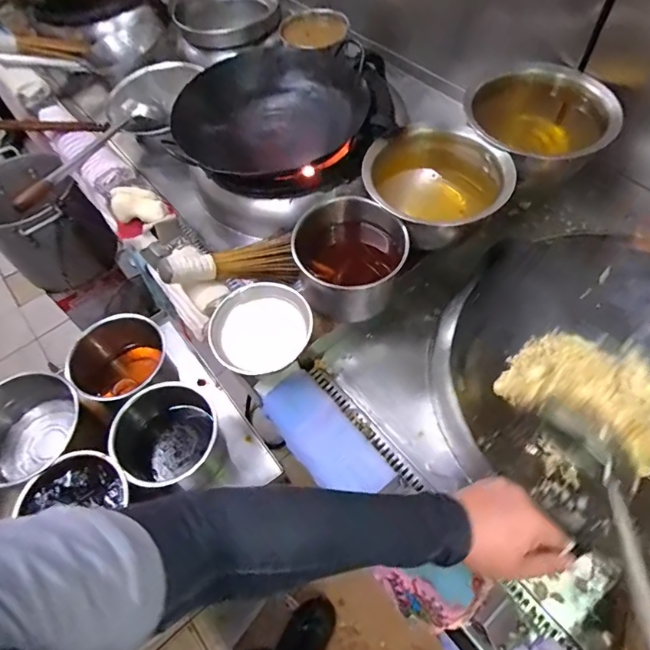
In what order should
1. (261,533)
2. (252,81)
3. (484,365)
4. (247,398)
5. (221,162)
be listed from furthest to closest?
(247,398)
(221,162)
(252,81)
(484,365)
(261,533)

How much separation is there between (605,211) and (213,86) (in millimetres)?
973

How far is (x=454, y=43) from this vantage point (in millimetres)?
1136

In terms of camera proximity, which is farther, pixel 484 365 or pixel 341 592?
pixel 341 592

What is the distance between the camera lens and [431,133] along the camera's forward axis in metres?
0.830

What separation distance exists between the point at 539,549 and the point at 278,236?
693 millimetres

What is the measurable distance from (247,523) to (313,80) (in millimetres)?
1088

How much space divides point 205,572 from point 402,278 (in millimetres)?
637

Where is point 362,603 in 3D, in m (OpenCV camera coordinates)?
(0.112, 0.821, 1.300)

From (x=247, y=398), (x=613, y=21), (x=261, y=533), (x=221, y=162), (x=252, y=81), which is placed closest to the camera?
(x=261, y=533)

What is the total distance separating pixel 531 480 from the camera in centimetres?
57.8

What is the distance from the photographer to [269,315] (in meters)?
0.737

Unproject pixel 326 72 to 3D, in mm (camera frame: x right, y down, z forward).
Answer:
(3, -645, 1127)

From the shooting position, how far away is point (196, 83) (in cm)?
101.5

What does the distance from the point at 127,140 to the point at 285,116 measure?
454mm

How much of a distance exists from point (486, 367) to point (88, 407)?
0.651 metres

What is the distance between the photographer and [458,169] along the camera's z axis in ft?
2.785

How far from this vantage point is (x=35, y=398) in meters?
0.744

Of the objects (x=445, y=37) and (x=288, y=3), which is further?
(x=288, y=3)

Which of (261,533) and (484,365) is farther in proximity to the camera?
(484,365)

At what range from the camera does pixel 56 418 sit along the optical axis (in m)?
0.760

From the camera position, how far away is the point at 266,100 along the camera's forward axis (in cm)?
110.8

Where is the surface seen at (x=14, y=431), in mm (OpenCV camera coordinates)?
(-522, 180, 741)
